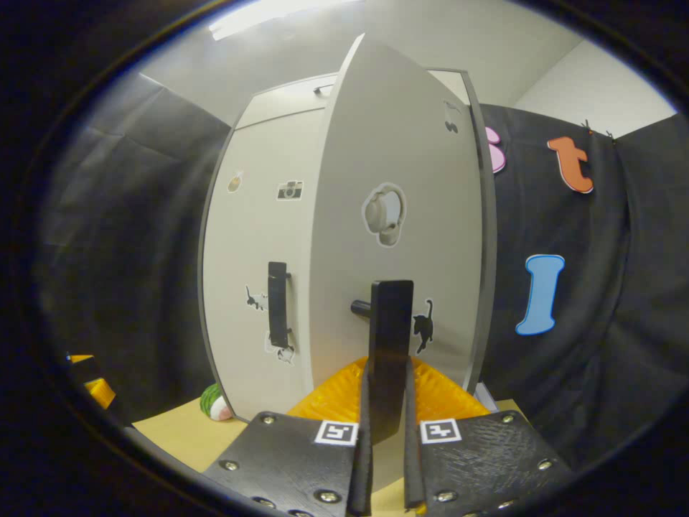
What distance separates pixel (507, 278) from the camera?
The depth is 51.8 cm.
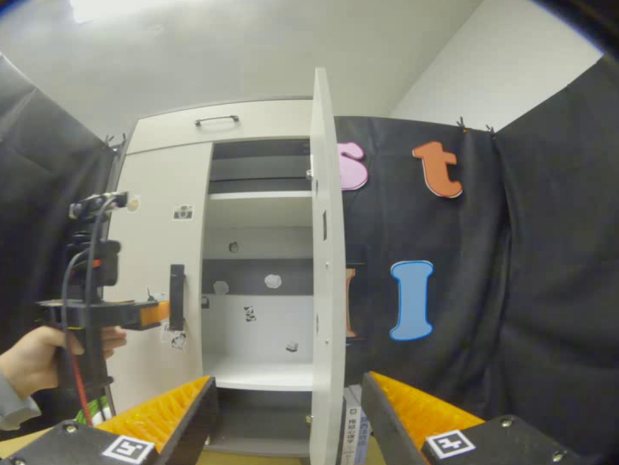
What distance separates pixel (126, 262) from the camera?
The depth is 47.4 cm.
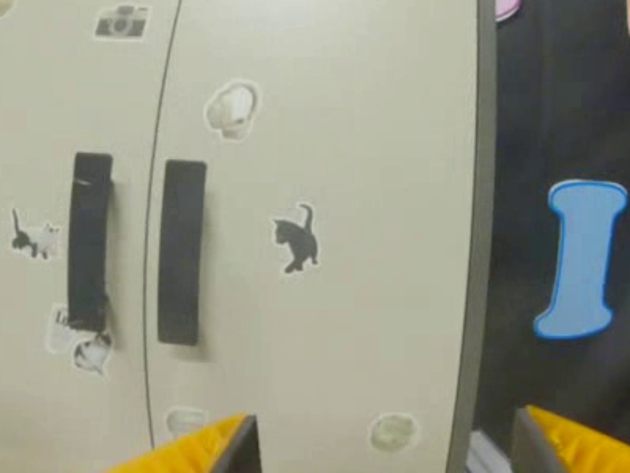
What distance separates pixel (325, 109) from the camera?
The depth is 38.6 cm.
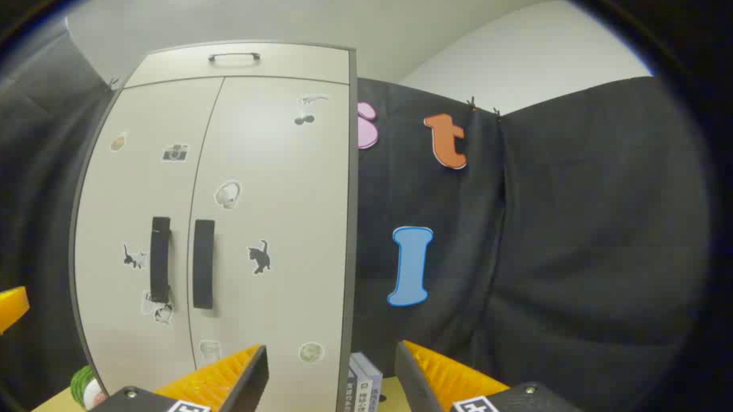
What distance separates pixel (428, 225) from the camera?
The depth is 84.3 cm.
